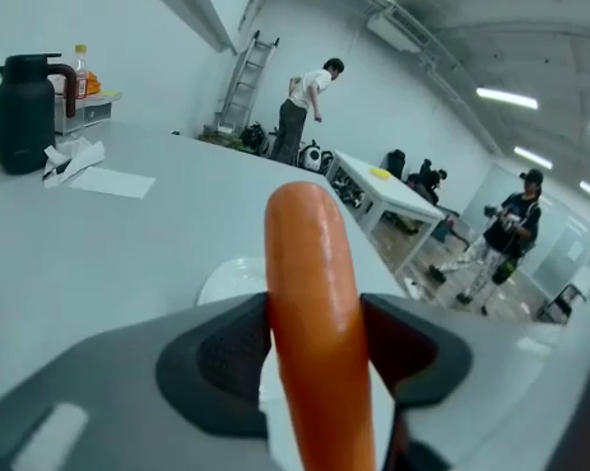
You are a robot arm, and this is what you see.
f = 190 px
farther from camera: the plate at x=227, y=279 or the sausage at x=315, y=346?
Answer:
the plate
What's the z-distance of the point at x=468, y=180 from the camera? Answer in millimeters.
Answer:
4711 millimeters
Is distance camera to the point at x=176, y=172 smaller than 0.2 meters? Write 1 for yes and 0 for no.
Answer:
0
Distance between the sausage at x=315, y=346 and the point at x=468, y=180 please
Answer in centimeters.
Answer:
750.1 centimeters
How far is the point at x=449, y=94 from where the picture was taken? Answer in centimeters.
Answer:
281.0 centimeters
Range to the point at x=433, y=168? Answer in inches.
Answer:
164.2 inches
